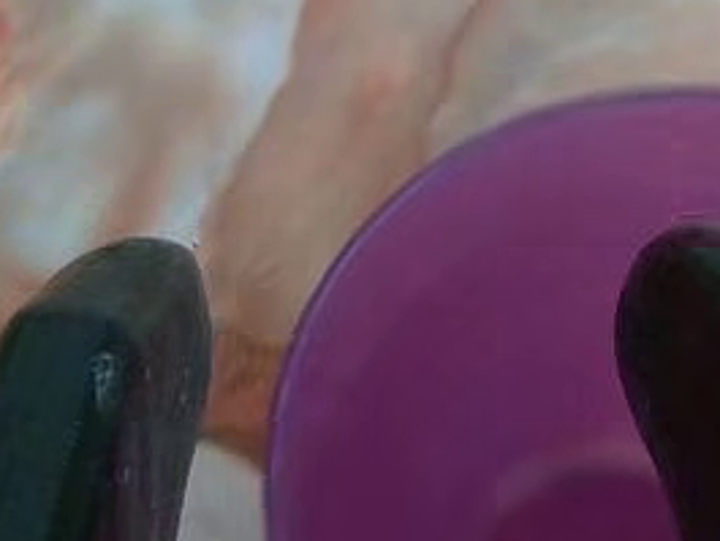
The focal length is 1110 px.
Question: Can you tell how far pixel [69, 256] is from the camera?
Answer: Roughly 20.7cm from the viewpoint.

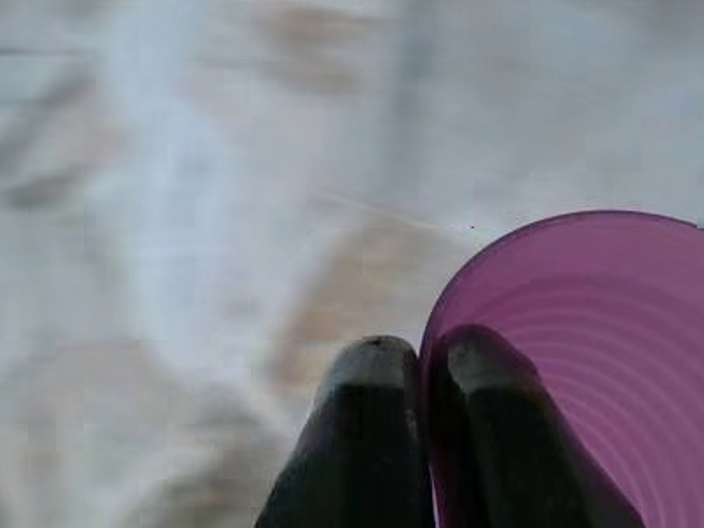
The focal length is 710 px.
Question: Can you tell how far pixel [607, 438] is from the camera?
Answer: Roughly 13.4cm from the viewpoint.

